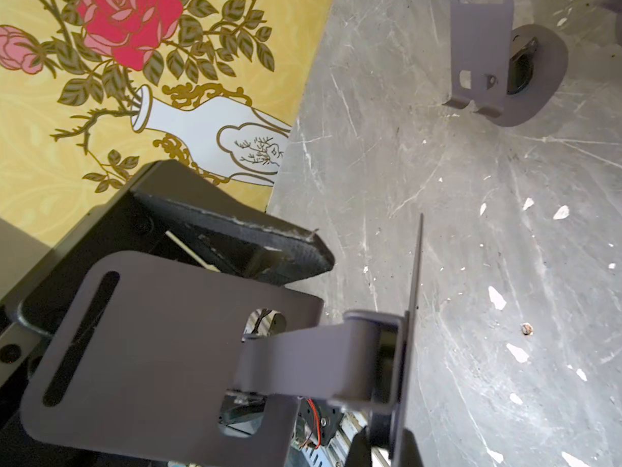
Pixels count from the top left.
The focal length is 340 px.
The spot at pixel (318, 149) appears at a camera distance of 54.3 centimetres.
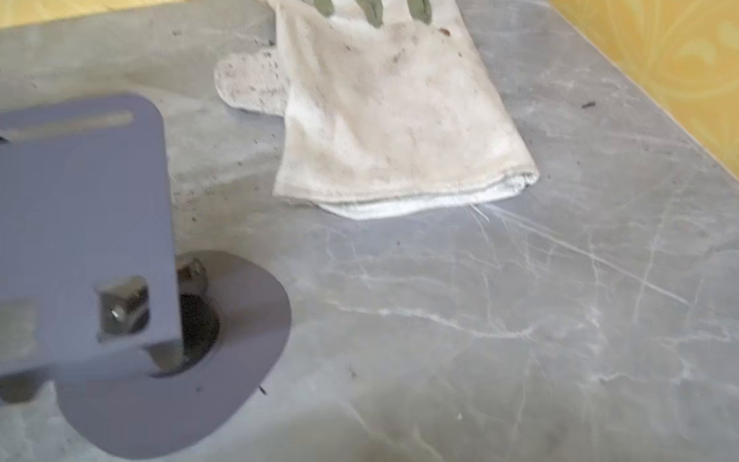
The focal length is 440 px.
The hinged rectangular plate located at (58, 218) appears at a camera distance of 14.4 centimetres.
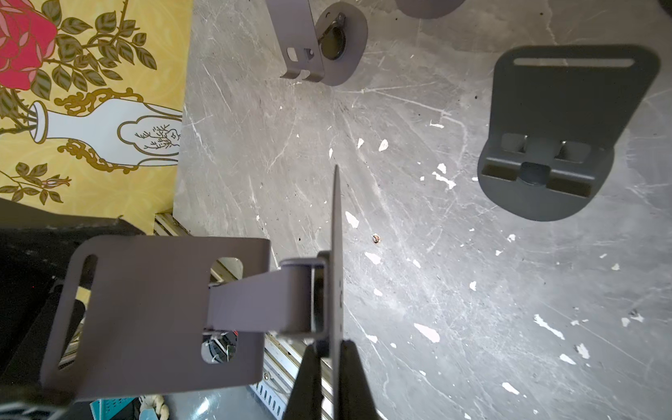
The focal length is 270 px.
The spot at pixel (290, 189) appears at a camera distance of 38.3 centimetres.
